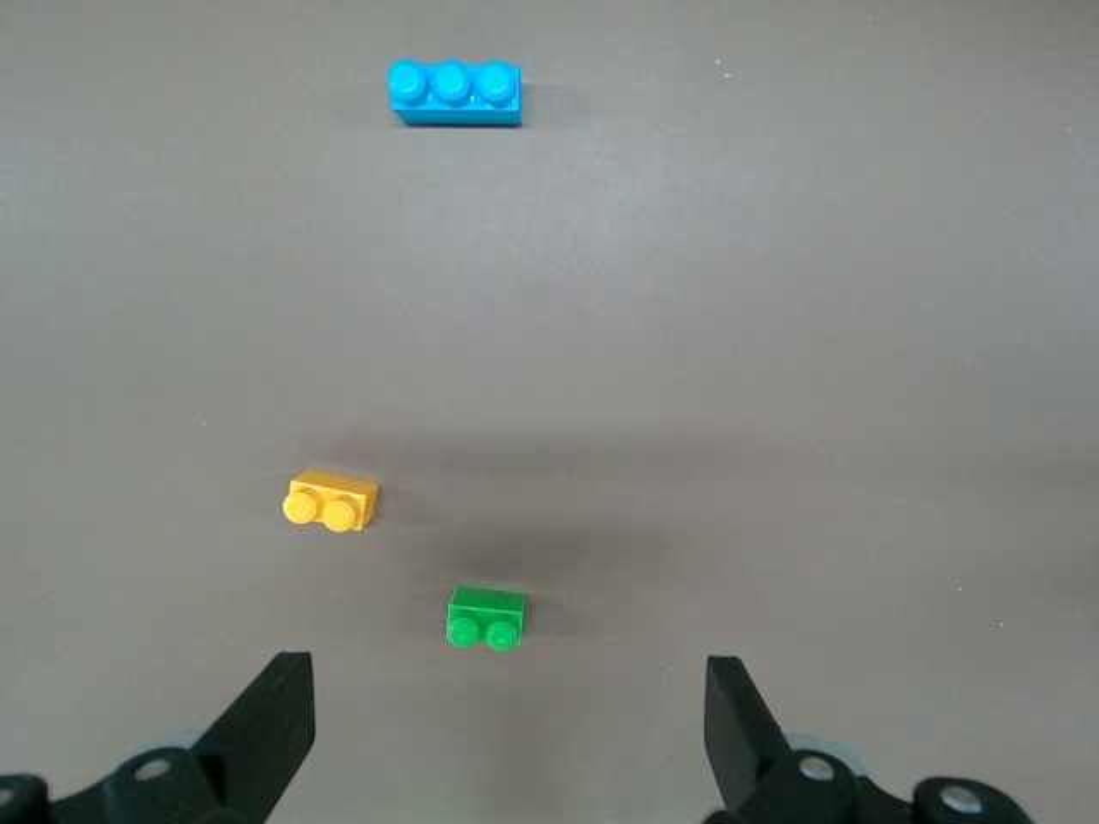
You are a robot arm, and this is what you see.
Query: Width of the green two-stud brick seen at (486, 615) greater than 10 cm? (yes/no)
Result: No.
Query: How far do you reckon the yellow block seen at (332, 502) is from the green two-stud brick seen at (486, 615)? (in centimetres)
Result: Around 15.6 cm.
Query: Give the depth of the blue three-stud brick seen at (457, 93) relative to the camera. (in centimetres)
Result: Around 46.5 cm.
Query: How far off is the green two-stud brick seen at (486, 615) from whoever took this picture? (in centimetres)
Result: Around 55.0 cm.
